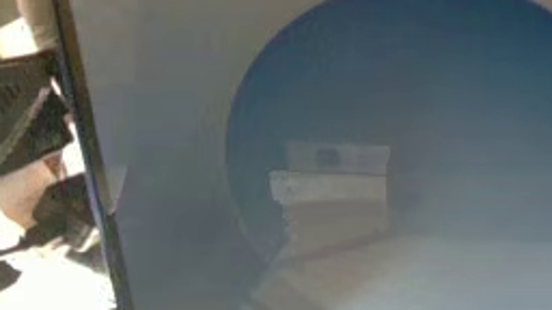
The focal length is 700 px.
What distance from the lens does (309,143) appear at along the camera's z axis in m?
0.072

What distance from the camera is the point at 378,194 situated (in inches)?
2.89

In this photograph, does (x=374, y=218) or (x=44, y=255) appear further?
(x=44, y=255)

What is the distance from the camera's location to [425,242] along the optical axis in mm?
75

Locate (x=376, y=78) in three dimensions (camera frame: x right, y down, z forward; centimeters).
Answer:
(1.0, -0.7, 6.7)

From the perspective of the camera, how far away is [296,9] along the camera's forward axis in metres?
0.066

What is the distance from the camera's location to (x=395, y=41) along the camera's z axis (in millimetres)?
65

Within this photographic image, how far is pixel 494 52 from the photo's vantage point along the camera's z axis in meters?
0.063

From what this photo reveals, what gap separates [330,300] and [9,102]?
374mm

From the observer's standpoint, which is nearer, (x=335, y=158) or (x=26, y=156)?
(x=335, y=158)

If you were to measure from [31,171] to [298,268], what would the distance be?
416 mm

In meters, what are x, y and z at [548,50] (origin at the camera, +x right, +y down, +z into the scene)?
(0.025, -0.010, 0.062)

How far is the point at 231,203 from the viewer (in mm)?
78

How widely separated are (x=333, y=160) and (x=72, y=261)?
1.410 ft

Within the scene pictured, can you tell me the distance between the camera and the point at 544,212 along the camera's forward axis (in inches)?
2.77

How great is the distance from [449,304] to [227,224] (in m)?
0.026

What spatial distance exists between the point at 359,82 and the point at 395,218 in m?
0.016

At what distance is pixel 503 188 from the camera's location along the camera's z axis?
0.229ft

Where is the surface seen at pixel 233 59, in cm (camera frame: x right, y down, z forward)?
(-0.4, -0.9, 7.0)
